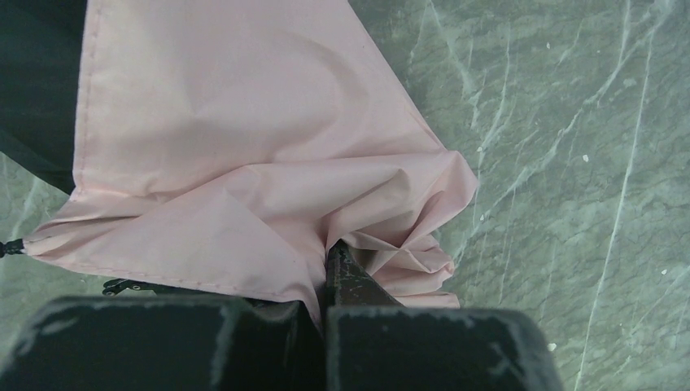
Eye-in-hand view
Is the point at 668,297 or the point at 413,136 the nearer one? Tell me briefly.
Going with the point at 413,136.
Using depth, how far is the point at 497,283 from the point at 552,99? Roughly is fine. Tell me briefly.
It's about 12cm.
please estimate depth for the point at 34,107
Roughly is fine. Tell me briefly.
16cm, roughly.
